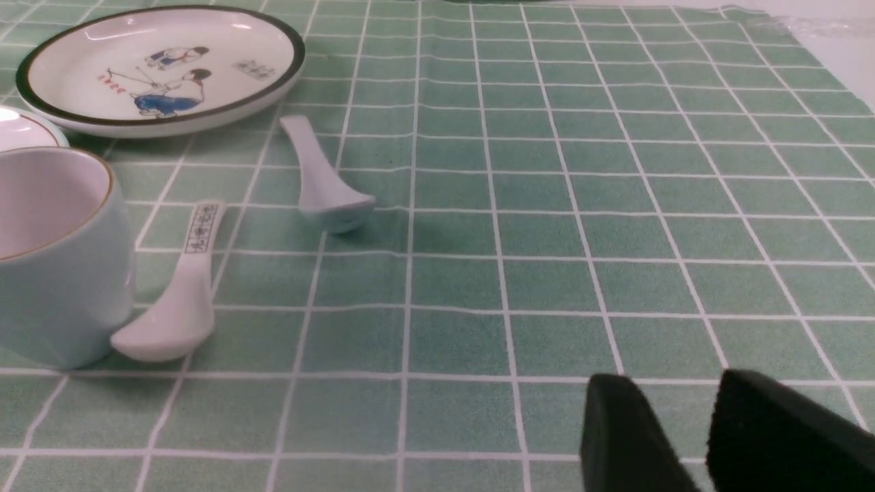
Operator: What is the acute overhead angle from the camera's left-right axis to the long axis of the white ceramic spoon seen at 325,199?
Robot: ~60 deg
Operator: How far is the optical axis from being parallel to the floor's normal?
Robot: ~48 deg
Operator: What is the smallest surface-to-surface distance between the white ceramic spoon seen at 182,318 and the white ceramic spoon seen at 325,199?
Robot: ~1.5 in
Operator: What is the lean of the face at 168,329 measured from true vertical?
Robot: ~67 deg
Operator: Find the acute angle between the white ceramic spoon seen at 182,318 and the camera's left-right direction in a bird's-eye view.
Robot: ~88 deg
